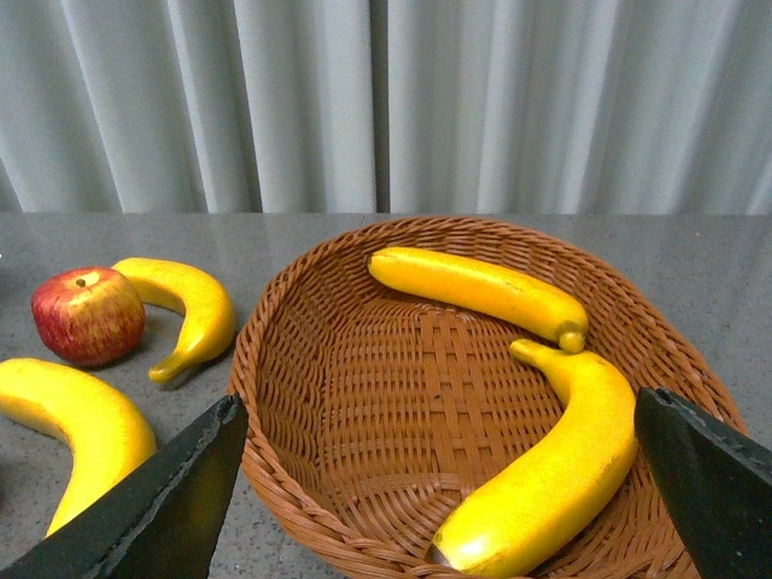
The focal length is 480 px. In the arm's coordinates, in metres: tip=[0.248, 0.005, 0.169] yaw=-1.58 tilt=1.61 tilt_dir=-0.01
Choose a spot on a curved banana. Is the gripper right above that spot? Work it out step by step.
Curved banana: at (555, 484)
Spot straight below the gripper: below the image
Offset right in the image ≈ 0.065 m
Offset up in the image ≈ 0.074 m
Image right, in the arm's axes = (cos(yaw), sin(yaw)) = (cos(-1.58), sin(-1.58)) = (-0.009, -1.000)
Image up, in the arm's axes = (-sin(yaw), cos(yaw)) = (1.000, -0.009)
Move = offset right × image right + offset up × image up = 0.065 × (-0.009, -1.000) + 0.074 × (1.000, -0.009) = (0.073, -0.066) m
Target = tip + move = (0.248, 0.005) + (0.073, -0.066) = (0.321, -0.061) m
Length of the move = √(0.073² + (-0.066)²) = 0.098 m
Lined up (within 0.02 m)? 0.098 ≥ 0.02, so no
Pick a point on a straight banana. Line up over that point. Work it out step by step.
Straight banana: at (477, 291)
Spot straight below the gripper: below the image
Offset right in the image ≈ 0.060 m
Offset up in the image ≈ 0.259 m
Image right, in the arm's axes = (cos(yaw), sin(yaw)) = (cos(-1.58), sin(-1.58)) = (-0.009, -1.000)
Image up, in the arm's axes = (-sin(yaw), cos(yaw)) = (1.000, -0.009)
Move = offset right × image right + offset up × image up = 0.060 × (-0.009, -1.000) + 0.259 × (1.000, -0.009) = (0.258, -0.062) m
Target = tip + move = (0.248, 0.005) + (0.258, -0.062) = (0.506, -0.057) m
Length of the move = √(0.258² + (-0.062)²) = 0.265 m
Lined up already (within 0.02 m)? 0.265 ≥ 0.02, so no
